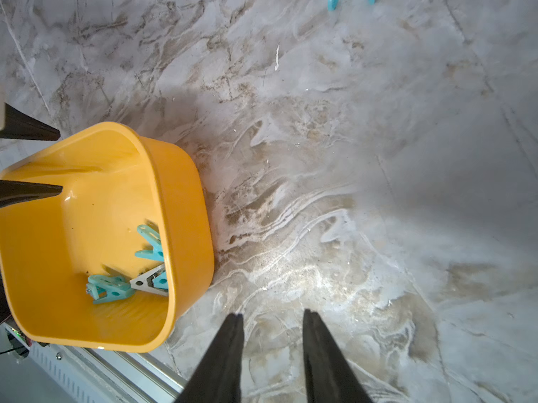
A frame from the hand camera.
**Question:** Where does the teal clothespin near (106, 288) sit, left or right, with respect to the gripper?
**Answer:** left

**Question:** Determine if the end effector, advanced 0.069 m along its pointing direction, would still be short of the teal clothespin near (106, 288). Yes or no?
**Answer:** yes

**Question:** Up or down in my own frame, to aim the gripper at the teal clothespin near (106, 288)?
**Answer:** down

